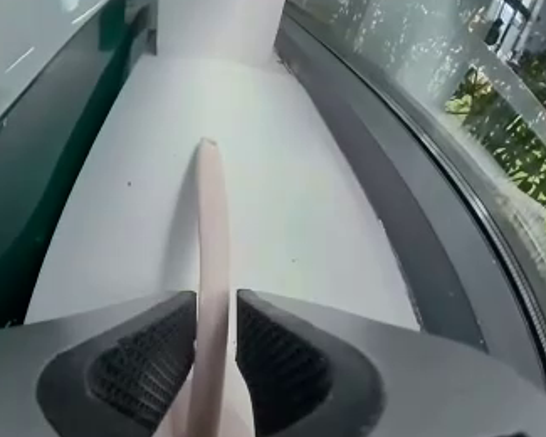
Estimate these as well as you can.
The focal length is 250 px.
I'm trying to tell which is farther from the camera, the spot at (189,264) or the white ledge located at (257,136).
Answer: white ledge located at (257,136)
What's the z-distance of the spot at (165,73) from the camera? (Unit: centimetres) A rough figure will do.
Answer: 31
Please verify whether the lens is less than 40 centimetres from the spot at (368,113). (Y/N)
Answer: Y
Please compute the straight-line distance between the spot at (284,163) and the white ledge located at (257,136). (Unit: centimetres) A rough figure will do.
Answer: 5
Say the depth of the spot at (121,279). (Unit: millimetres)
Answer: 148
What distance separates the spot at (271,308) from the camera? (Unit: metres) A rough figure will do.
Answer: 0.10
